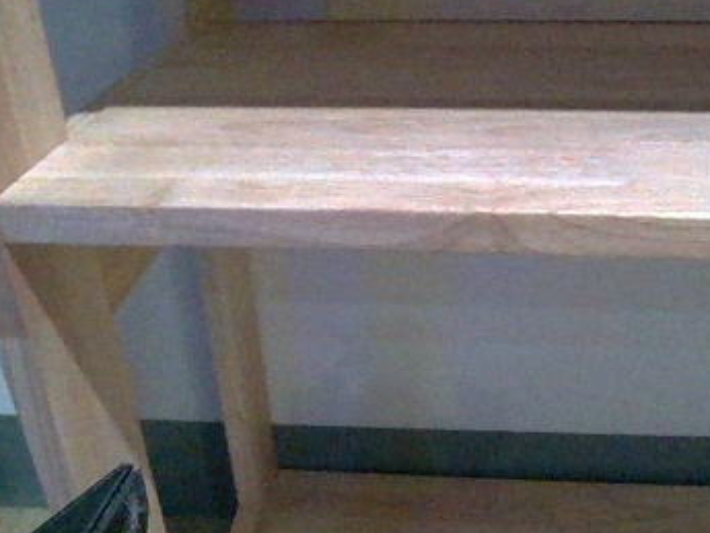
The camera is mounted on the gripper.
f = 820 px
camera-to-spot at pixel column 667, row 180 distance (m):
0.299
lens-to-spot at pixel column 287, row 40 distance (m):
0.499
lens-to-spot at pixel column 671, row 231 distance (m):
0.275
direct distance the spot at pixel column 287, row 40–the spot at pixel column 223, row 227 (m):
0.238
